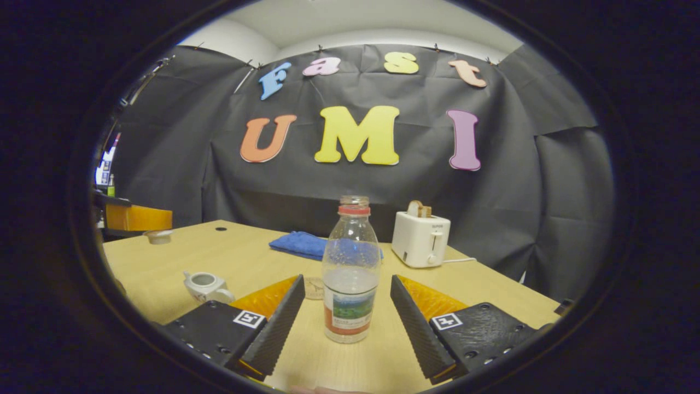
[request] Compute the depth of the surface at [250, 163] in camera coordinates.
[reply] That's 847 mm.
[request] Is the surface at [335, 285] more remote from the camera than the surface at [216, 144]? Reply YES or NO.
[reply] NO
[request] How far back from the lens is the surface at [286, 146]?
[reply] It's 801 mm away.
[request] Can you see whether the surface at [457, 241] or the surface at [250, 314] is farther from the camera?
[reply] The surface at [457, 241] is the farther one.
